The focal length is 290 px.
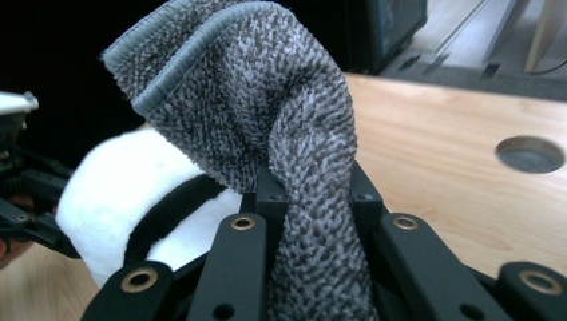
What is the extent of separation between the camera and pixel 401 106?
369mm

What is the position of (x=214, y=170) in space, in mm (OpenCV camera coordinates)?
(-24, 4, 103)

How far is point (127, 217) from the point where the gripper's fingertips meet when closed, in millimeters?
102

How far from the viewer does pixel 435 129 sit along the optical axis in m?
0.32

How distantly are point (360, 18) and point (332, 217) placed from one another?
1.46m

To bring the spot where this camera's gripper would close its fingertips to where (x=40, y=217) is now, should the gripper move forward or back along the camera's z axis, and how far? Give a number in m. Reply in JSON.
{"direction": "forward", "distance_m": 0.091}

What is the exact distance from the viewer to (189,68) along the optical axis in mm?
87

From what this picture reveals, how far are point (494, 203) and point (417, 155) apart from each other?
0.08 meters

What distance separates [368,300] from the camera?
68mm

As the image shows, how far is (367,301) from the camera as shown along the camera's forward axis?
0.222 feet

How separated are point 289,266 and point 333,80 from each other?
52 millimetres

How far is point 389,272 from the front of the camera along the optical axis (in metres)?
0.07

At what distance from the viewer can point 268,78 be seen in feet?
0.27

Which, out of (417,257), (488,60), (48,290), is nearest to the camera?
(417,257)

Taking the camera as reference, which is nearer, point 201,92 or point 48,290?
point 201,92

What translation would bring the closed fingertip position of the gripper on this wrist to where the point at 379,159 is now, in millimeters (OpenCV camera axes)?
(96, -7, 205)

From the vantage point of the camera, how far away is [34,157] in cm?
25.1

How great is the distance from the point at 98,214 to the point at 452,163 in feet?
0.97

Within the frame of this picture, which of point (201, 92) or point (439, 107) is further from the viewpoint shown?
point (439, 107)

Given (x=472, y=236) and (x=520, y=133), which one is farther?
(x=520, y=133)

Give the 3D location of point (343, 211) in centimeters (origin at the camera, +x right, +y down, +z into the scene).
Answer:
(1.5, 1.3, 7.4)

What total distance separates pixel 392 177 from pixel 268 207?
248 millimetres

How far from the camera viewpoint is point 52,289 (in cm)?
32.7

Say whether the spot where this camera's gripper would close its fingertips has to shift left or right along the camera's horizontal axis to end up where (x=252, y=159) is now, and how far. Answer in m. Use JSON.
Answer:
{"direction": "left", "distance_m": 0.020}

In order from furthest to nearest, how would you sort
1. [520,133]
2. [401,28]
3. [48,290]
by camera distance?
[401,28] → [48,290] → [520,133]

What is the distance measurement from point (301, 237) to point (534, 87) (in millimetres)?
1522

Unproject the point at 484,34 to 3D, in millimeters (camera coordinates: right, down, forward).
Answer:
(1083, -676, 1546)
